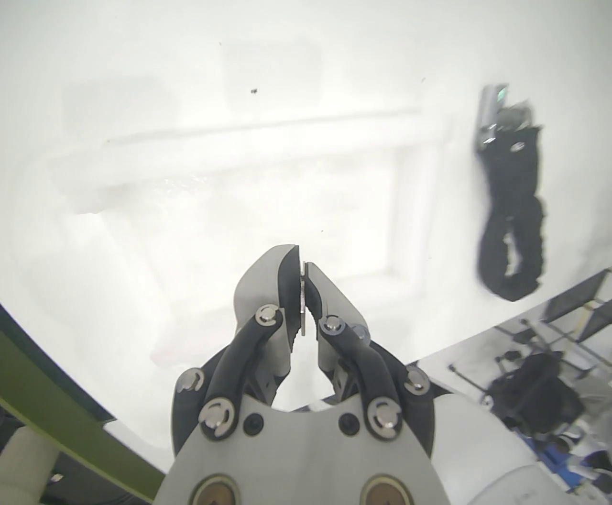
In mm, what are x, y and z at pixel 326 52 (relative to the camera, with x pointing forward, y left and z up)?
(158, -20, 150)

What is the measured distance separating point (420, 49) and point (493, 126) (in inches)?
4.07

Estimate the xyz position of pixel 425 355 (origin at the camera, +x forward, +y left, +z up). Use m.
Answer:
(0.369, -0.208, -0.158)

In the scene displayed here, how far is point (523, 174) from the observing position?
8.60 inches

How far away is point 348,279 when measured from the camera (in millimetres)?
227

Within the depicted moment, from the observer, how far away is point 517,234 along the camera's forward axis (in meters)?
0.261

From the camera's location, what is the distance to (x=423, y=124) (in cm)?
18.9

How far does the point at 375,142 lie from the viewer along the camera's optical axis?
18.8 cm

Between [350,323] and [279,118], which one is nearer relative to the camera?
[350,323]

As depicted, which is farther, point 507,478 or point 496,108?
point 507,478

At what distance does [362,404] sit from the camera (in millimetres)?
62

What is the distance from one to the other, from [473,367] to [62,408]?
252.5 cm

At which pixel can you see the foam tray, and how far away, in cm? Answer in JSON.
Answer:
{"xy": [238, 158], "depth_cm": 17.0}

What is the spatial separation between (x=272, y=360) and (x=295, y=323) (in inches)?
1.09

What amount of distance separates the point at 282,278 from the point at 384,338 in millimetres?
267

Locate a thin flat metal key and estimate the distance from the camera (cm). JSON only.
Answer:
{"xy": [302, 298], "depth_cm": 12.1}

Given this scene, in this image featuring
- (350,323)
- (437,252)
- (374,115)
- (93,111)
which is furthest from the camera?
(437,252)

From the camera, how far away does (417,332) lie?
0.334m

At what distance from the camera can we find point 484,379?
1.996 metres
